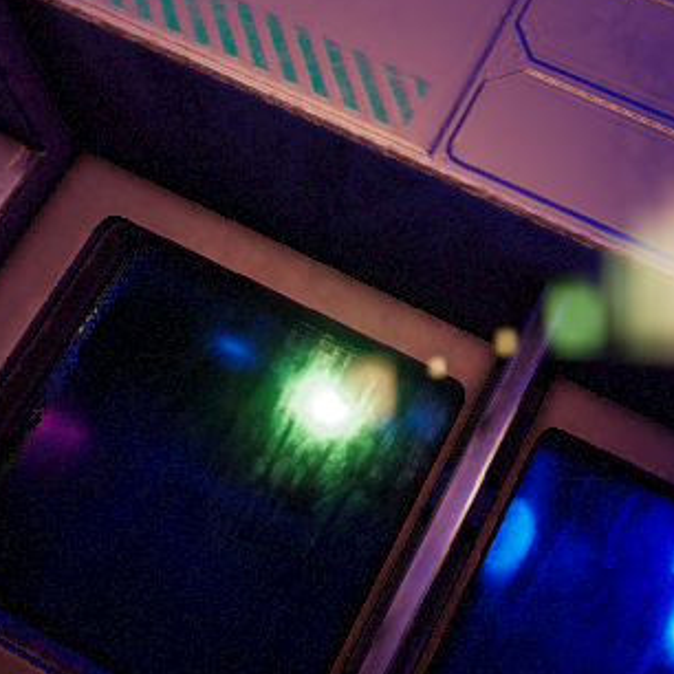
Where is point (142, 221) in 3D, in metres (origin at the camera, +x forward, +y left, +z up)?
(2.22, 0.54, 0.33)

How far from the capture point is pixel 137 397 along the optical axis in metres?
2.26

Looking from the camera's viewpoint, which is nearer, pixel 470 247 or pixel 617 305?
pixel 617 305

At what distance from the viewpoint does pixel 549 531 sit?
1924 millimetres

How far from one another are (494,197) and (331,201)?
1.58ft

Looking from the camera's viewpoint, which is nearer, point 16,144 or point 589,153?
point 589,153

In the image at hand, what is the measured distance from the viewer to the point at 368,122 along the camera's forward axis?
157 centimetres

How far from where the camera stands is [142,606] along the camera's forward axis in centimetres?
209

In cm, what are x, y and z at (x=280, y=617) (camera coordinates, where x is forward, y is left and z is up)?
(201, 14, -79)

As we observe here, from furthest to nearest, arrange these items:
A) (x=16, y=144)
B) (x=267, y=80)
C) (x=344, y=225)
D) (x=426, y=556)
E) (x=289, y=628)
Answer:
1. (x=16, y=144)
2. (x=289, y=628)
3. (x=344, y=225)
4. (x=267, y=80)
5. (x=426, y=556)

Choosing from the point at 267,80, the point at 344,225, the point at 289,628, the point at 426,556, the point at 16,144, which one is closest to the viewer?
the point at 426,556

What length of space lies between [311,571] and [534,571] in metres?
0.63

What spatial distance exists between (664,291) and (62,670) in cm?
179

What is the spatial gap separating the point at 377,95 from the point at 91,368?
127 centimetres

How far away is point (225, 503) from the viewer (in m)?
2.13

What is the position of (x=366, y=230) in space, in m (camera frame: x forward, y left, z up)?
(1.82, -0.09, 0.27)

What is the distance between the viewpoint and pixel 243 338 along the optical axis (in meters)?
2.26

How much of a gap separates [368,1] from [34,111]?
994 mm

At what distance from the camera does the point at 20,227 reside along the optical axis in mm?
2255

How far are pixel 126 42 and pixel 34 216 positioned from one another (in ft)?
2.38

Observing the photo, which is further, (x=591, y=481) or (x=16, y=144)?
(x=16, y=144)

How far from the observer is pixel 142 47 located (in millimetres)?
1744

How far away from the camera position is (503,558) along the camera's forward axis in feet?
6.33
